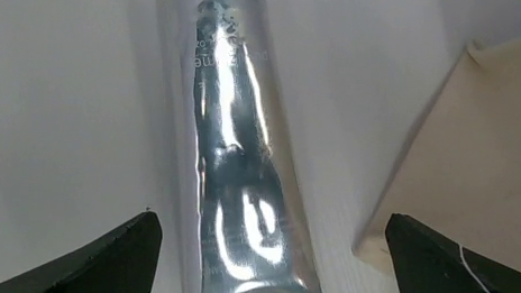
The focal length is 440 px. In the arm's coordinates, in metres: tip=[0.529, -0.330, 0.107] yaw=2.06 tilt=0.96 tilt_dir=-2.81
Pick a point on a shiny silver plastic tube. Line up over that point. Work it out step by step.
Shiny silver plastic tube: pixel (247, 252)
Spot straight below the gripper: (246, 220)
Offset right in the image ≈ 0.001 m
Offset up in the image ≈ -0.015 m
Image right, in the arm's axes = (cos(yaw), sin(yaw)) = (cos(2.06), sin(2.06)) = (-0.470, 0.883)
Image up, in the arm's axes = (-sin(yaw), cos(yaw)) = (-0.883, -0.470)
Move = offset right * image right + offset up * image up = 0.001 * (-0.470, 0.883) + (-0.015) * (-0.883, -0.470) = (0.013, 0.008) m
Goal = tip + move = (0.529, -0.330) + (0.013, 0.008) = (0.542, -0.322) m
Distance to move = sqrt(0.013^2 + 0.008^2) = 0.015 m
Lined up before moving (within 0.02 m)? 0.015 < 0.02, so yes
